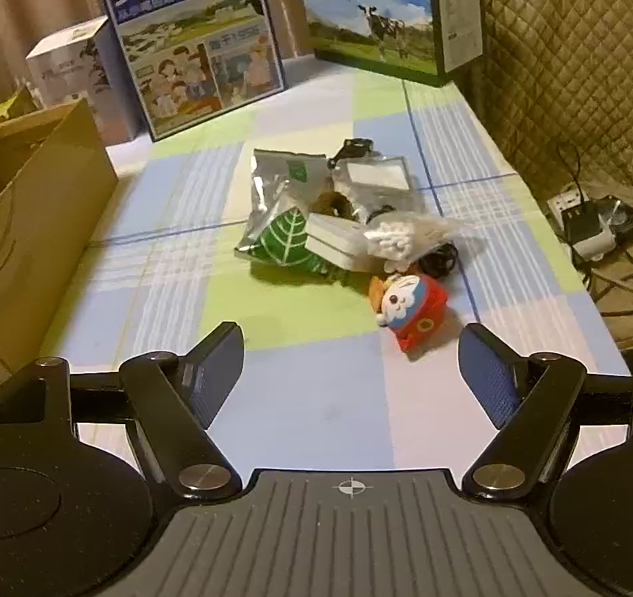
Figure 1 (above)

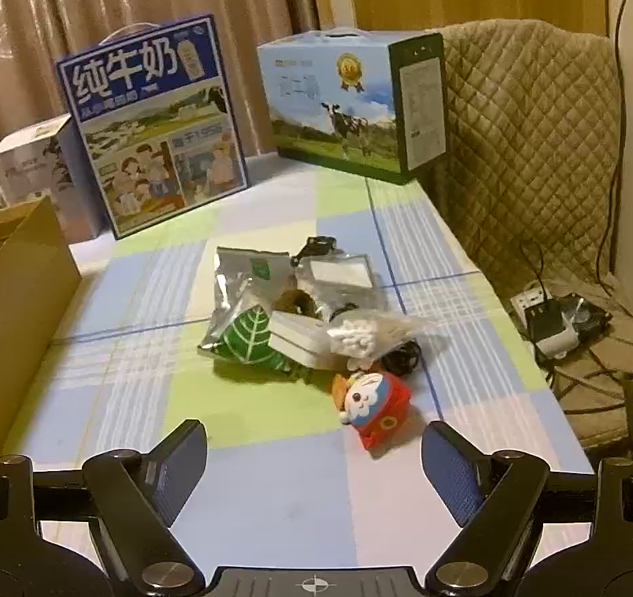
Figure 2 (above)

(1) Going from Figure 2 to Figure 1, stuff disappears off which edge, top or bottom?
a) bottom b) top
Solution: b)
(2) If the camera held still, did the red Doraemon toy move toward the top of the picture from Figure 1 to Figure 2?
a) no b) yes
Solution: a)
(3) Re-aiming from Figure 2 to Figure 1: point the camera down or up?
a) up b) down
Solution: b)
